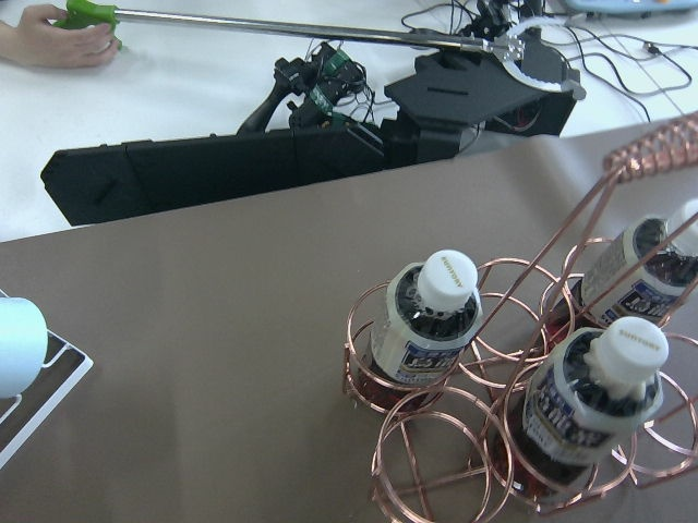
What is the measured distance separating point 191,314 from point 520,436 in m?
0.32

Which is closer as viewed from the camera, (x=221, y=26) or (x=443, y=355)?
(x=443, y=355)

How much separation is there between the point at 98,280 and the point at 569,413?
17.60 inches

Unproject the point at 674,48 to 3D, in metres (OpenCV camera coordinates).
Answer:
(0.601, -0.400, 0.932)

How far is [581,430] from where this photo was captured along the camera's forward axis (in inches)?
11.23

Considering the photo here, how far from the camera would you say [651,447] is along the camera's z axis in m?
0.44

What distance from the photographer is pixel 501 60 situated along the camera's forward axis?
681 mm

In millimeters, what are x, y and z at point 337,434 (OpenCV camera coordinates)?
(-10, 147, 438)

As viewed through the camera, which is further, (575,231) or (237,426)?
(575,231)

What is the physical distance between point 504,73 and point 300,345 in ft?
1.50

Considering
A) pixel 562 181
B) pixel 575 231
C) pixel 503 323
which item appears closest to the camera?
pixel 503 323

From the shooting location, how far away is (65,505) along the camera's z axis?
1.317 ft

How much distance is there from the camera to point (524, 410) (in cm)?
33.7

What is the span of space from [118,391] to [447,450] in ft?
0.96

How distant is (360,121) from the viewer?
0.77 metres

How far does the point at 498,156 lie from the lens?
0.62m

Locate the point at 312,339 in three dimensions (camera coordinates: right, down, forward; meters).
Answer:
(-0.035, 0.072, 0.484)

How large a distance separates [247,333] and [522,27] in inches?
22.46

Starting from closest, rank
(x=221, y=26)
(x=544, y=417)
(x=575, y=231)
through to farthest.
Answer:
(x=544, y=417)
(x=575, y=231)
(x=221, y=26)

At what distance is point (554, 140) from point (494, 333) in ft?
0.95

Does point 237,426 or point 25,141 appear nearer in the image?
point 237,426

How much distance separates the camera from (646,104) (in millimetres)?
848

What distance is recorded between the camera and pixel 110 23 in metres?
0.81
